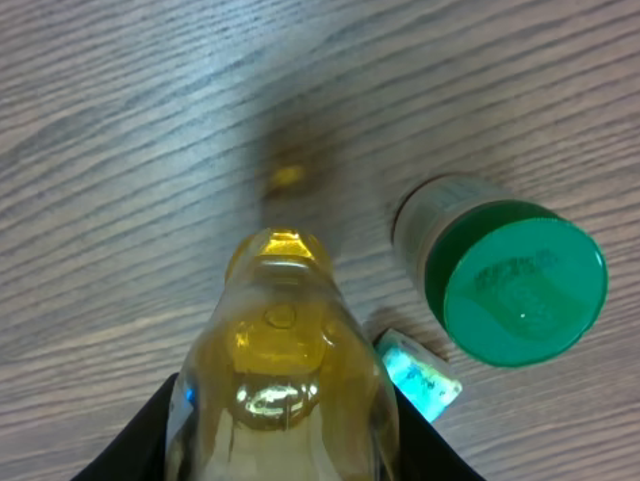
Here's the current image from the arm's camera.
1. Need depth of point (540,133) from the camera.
Looks like 9.4 in.
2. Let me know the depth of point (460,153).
Close to 9.4 in.
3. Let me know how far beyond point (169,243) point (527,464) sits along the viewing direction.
That's about 3.1 in.
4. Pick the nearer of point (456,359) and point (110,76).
Going with point (110,76).
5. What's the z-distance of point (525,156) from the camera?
Estimated at 9.6 in.
